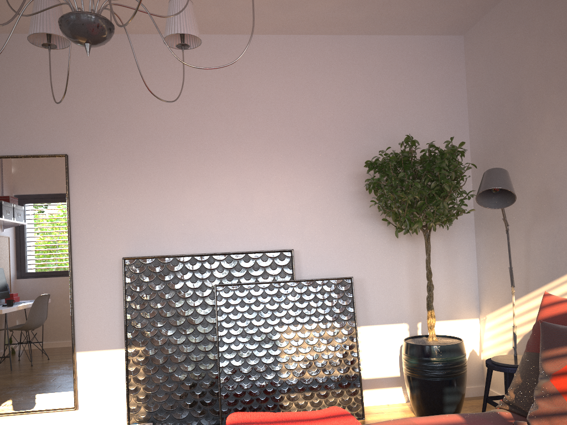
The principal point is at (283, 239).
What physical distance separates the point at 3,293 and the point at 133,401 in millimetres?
1208

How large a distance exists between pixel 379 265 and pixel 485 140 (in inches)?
49.2

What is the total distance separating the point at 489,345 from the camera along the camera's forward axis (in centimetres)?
381

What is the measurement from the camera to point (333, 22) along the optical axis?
12.0 ft

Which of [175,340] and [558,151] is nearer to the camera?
[558,151]

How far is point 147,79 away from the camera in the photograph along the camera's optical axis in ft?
12.1

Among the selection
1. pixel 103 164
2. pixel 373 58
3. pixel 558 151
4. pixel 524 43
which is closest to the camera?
pixel 558 151

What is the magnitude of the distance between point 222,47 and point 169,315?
6.77ft

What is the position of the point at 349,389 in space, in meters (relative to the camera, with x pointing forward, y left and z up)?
(3.53, -0.47, -1.08)

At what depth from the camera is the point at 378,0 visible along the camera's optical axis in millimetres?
3360

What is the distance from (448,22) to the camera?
3.74m

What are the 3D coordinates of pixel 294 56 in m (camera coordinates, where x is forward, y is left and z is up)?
(3.82, -0.08, 1.43)

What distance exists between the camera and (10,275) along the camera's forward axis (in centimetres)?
351

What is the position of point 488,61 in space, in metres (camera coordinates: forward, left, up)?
(3.64, -1.52, 1.32)

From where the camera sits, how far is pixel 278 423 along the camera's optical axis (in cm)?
184

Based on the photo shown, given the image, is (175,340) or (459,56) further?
(459,56)

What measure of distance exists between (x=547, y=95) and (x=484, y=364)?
2.09 metres

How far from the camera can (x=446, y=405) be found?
331cm

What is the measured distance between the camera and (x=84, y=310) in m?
3.58

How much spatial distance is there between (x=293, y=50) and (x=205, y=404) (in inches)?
109

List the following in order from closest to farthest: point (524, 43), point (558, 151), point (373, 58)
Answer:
point (558, 151)
point (524, 43)
point (373, 58)

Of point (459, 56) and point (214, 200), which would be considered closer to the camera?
point (214, 200)

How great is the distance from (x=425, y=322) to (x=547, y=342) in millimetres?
1987
